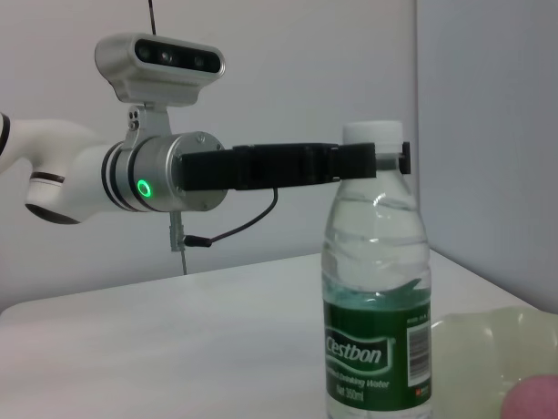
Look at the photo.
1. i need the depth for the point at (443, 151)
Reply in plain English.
The point at (443, 151) appears at a camera distance of 77.2 cm.
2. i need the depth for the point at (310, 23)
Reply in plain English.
The distance between the lens and the point at (310, 23) is 76.7 cm.
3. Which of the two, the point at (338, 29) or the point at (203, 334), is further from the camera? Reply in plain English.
When the point at (338, 29) and the point at (203, 334) are compared by camera distance, the farther is the point at (338, 29).
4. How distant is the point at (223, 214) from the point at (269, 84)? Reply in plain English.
The Euclidean distance from the point at (269, 84) to the point at (223, 214) measures 19.8 cm.
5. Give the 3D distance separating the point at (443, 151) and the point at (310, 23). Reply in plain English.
The straight-line distance between the point at (443, 151) and the point at (310, 23) is 25.7 cm.
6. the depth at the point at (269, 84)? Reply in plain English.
The range from the camera to the point at (269, 84) is 76.9 cm.
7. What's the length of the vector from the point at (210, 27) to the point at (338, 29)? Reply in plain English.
The segment joining the point at (210, 27) and the point at (338, 29) has a length of 17.9 cm.
